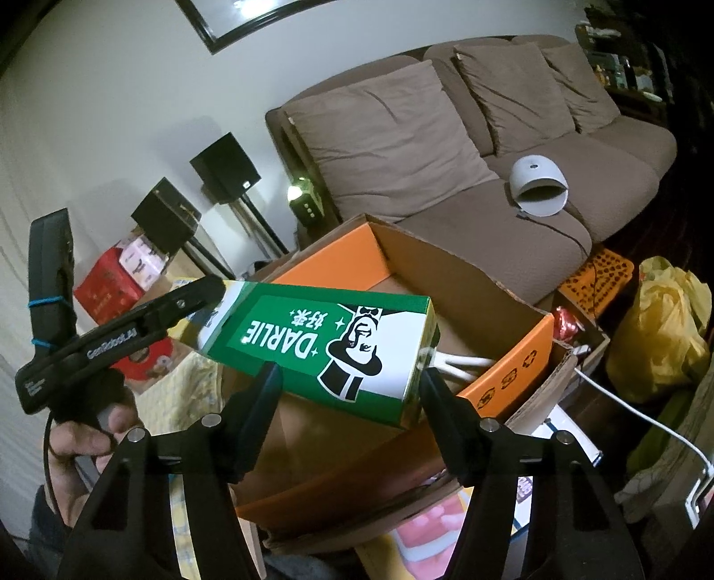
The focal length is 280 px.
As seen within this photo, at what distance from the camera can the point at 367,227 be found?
386mm

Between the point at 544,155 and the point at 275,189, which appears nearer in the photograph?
the point at 544,155

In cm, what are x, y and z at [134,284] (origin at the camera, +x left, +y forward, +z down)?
(73.8, 73.0, -3.9)

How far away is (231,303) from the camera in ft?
0.547

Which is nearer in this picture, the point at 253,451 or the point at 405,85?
the point at 253,451

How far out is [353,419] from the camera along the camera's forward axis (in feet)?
0.831

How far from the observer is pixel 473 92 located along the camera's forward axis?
29.38 inches

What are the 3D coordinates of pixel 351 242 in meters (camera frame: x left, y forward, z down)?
(-0.001, 0.388, -0.076)

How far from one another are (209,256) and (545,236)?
1061 mm

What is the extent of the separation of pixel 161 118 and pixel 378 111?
2.849 ft

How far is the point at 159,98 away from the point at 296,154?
673mm

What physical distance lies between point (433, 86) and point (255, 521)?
43.40 inches

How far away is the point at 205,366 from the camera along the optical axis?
411 mm

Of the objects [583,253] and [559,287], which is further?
[559,287]

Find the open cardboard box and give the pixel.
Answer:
(513, 308)

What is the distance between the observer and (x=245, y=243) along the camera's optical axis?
114.9 cm

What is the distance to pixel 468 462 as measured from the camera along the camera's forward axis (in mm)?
64

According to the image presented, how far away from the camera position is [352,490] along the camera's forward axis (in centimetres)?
13.3
